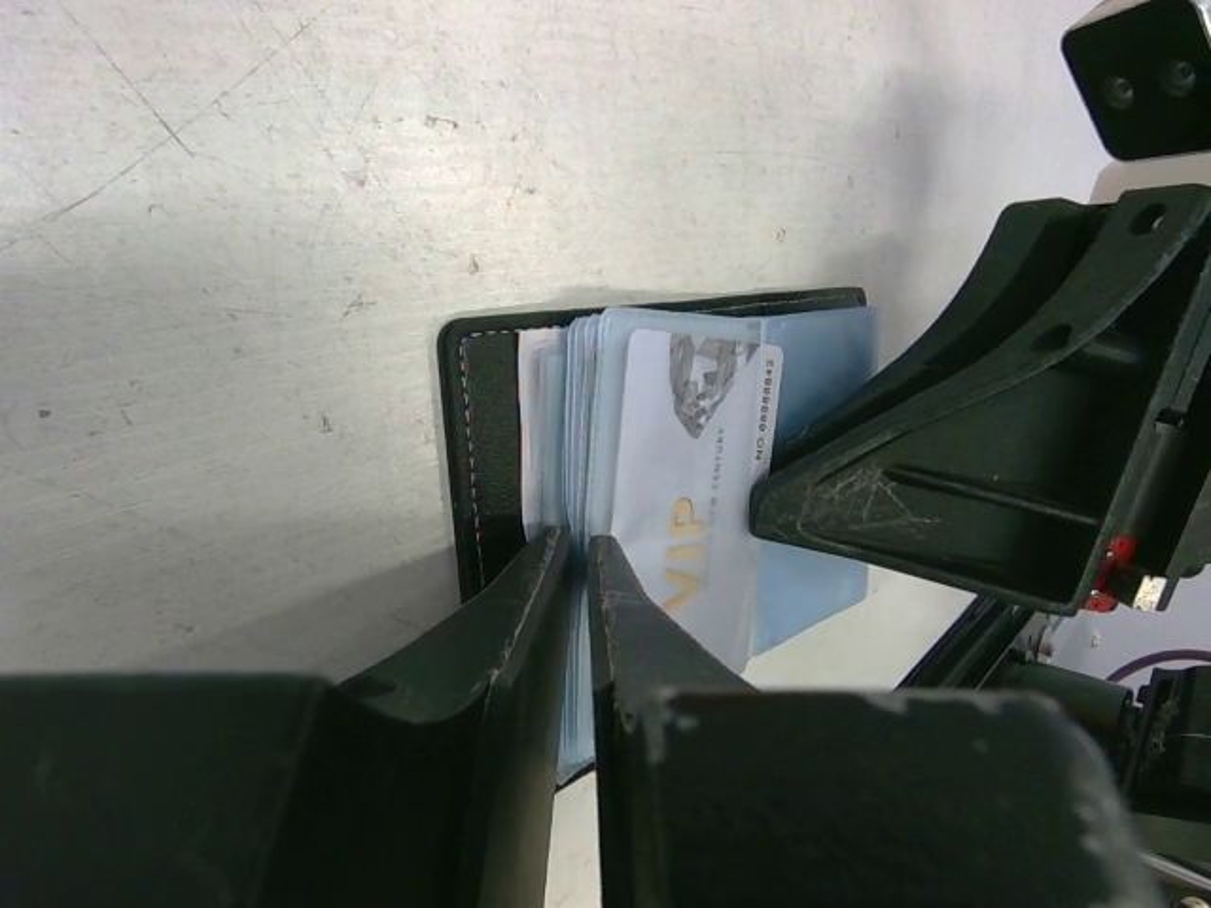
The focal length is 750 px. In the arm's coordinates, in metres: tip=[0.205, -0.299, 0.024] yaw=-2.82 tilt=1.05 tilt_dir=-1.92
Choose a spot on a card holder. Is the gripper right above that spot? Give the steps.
Card holder: pixel (477, 345)
Going straight down, the gripper lands at: (568, 546)
Gap right in the picture ≈ -0.018 m
Gap up in the picture ≈ 0.040 m
Picture right, in the arm's axes = (cos(yaw), sin(yaw)) = (cos(-2.82), sin(-2.82)) = (-0.949, -0.316)
Picture up, in the arm's axes = (-sin(yaw), cos(yaw)) = (0.316, -0.949)
Move = gap right × picture right + gap up × picture up = -0.018 × (-0.949, -0.316) + 0.040 × (0.316, -0.949) = (0.030, -0.032) m
Target = tip + move = (0.205, -0.299) + (0.030, -0.032) = (0.235, -0.331) m
Distance to move = √(0.030² + (-0.032)²) = 0.044 m
Lined up (within 0.02 m)? 0.044 ≥ 0.02, so no
